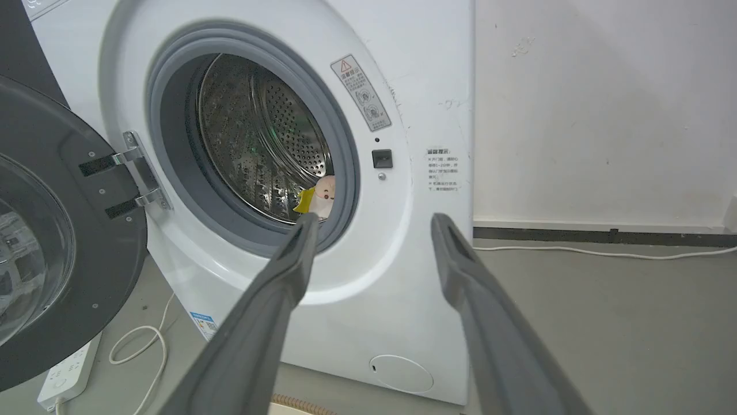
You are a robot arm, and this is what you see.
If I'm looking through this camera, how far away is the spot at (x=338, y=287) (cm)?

45 cm

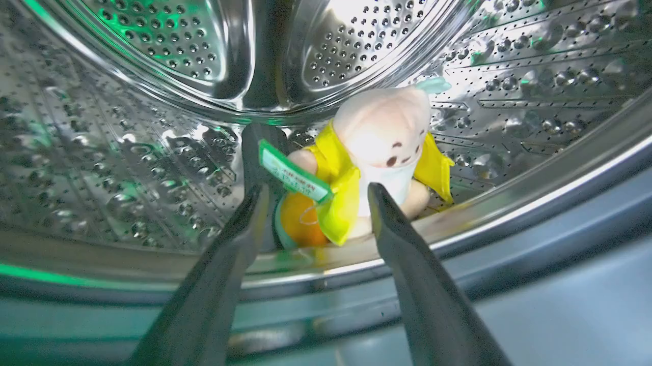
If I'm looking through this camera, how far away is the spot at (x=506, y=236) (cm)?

12 cm

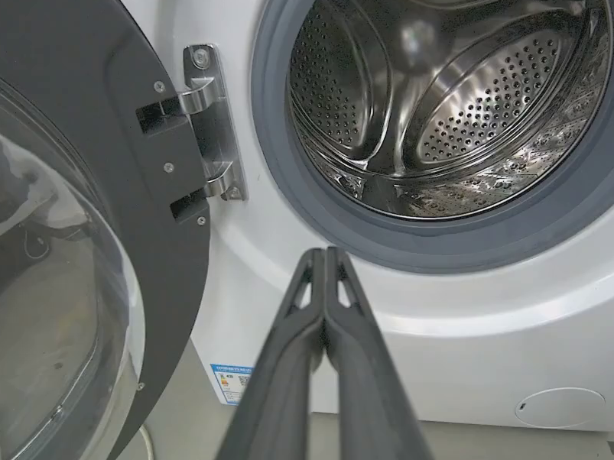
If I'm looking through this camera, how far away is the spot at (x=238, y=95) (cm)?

36 cm

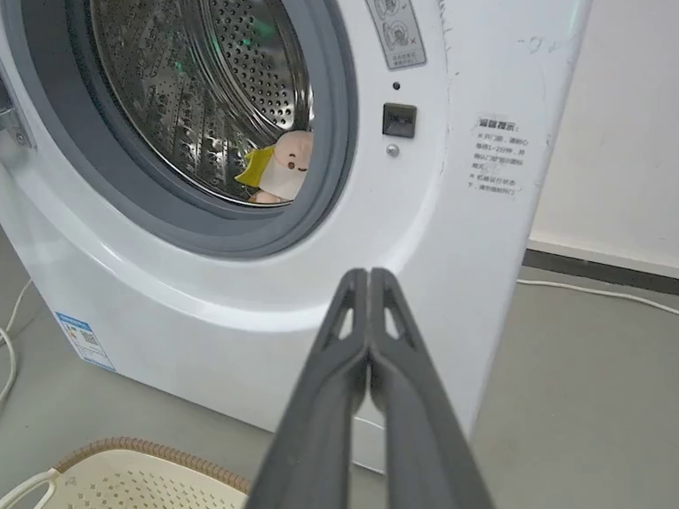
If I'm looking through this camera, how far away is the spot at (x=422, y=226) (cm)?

33 cm

